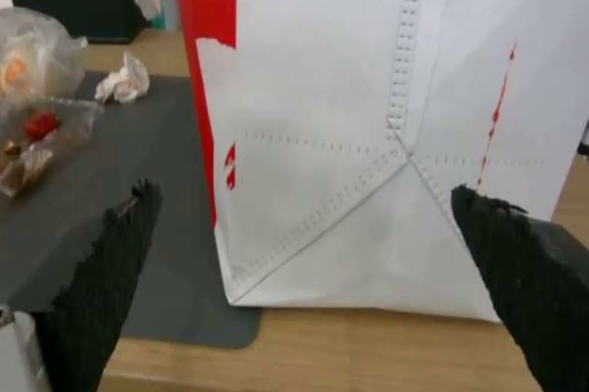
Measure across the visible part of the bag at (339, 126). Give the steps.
Actual size ≈ 22.0 cm
Edges: (202, 126), (585, 126)
Size in the image = 585 - 202 = 383 px
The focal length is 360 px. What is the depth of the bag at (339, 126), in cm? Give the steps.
Distance from the camera = focal length × actual size / size in the image = 360 × 22.0 / 383 = 20.7 cm
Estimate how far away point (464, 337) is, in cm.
24.8
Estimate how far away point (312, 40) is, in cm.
18.8
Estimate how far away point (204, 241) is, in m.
0.31
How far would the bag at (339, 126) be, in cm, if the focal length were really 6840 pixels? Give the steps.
Distance from the camera = focal length × actual size / size in the image = 6840 × 22.0 / 383 = 392.9 cm
